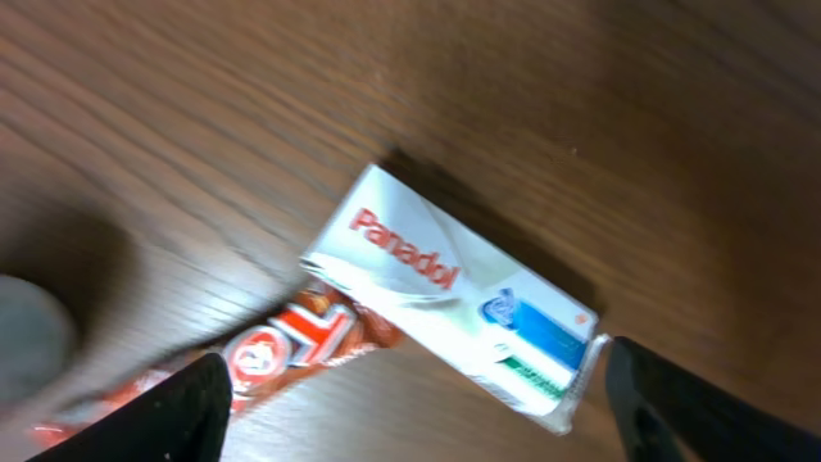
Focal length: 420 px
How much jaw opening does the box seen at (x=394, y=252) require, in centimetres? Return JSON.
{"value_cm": 5.2}
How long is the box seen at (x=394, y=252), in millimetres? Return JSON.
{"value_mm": 125}
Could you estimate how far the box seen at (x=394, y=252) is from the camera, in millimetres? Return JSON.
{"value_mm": 171}
